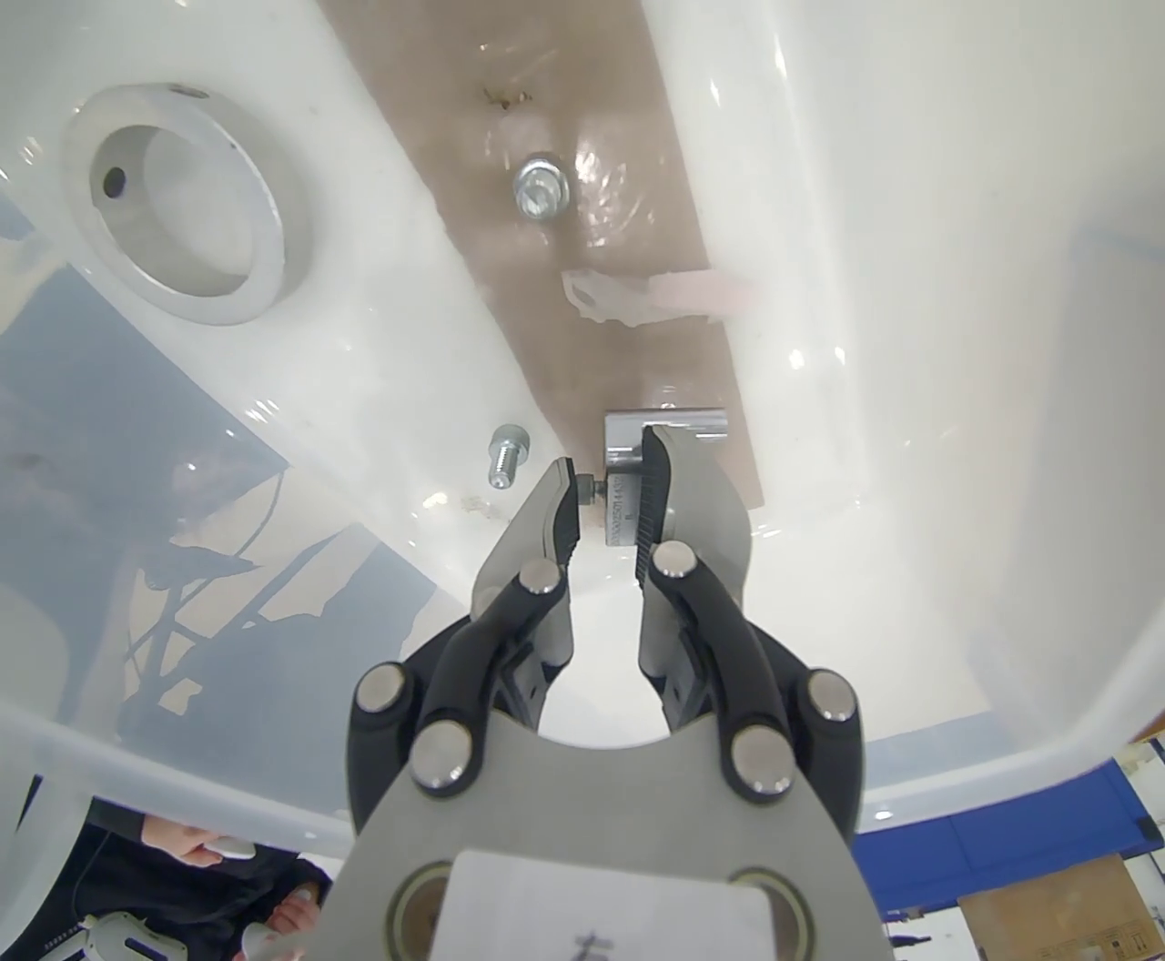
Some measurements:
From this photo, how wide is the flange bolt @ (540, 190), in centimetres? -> roughly 1.3 cm
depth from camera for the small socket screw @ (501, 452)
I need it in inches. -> roughly 5.4 in
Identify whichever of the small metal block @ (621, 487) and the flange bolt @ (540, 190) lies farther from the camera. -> the small metal block
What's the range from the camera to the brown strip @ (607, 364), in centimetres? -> roughly 13.1 cm
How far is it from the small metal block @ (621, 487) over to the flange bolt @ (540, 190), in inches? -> roughly 3.1 in
